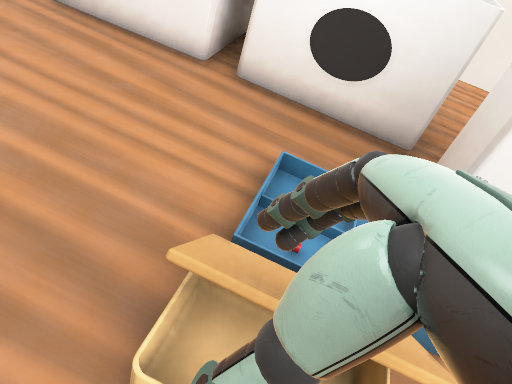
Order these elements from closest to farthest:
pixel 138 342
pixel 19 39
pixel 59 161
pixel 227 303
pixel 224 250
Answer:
pixel 224 250
pixel 138 342
pixel 227 303
pixel 59 161
pixel 19 39

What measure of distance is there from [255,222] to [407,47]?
323 millimetres

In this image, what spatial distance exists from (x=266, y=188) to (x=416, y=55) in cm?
28.1

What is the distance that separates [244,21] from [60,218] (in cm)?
56.4

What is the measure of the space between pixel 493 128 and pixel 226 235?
0.905 feet

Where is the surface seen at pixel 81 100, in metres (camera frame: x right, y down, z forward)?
(-0.203, -0.107, 0.431)

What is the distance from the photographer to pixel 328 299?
3.05 inches

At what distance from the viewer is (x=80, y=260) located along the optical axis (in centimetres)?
27.9

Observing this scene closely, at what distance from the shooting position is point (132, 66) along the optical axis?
0.526 metres

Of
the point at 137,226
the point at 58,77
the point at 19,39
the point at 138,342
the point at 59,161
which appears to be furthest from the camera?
the point at 19,39

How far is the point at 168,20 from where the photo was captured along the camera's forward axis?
57.7cm

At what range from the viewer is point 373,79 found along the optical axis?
52.1 centimetres

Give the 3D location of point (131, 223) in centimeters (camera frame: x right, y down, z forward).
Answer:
(-10.7, 2.7, 31.8)

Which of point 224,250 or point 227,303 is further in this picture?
point 227,303

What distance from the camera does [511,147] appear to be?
1.123 ft

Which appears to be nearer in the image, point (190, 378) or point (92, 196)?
point (190, 378)

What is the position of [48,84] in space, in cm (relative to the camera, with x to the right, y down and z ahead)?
(-24.5, -12.7, 43.7)

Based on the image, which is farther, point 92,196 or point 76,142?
point 76,142

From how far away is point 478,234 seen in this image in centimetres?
6.4

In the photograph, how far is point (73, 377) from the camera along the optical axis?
0.221 meters

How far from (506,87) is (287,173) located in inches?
9.32

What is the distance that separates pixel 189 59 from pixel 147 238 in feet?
1.248

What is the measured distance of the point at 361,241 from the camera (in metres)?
0.078
